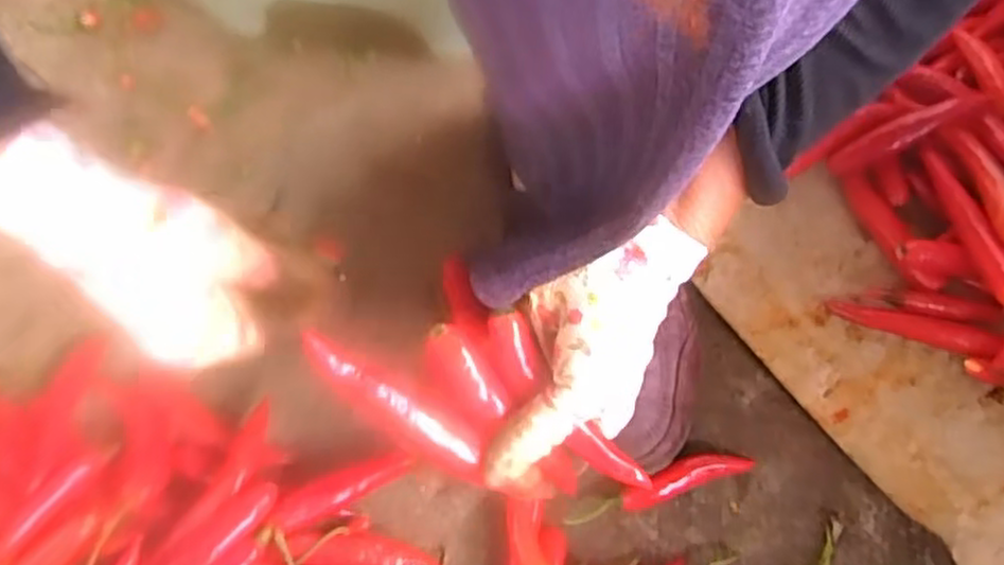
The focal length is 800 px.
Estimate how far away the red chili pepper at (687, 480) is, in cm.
45.9
